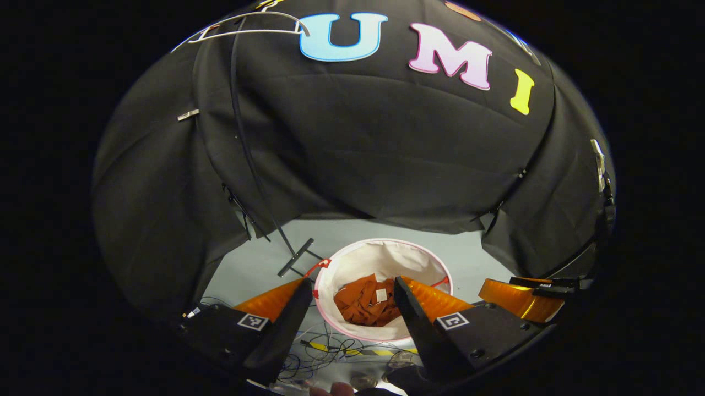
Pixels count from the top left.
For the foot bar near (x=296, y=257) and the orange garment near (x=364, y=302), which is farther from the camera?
the foot bar

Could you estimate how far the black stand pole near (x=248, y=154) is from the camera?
17.3 inches

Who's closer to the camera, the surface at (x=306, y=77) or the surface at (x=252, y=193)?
the surface at (x=306, y=77)

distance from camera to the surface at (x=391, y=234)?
39.9 inches

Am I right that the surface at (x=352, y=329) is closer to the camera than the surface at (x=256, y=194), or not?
yes

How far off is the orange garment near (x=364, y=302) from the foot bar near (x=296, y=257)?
22.6 inches

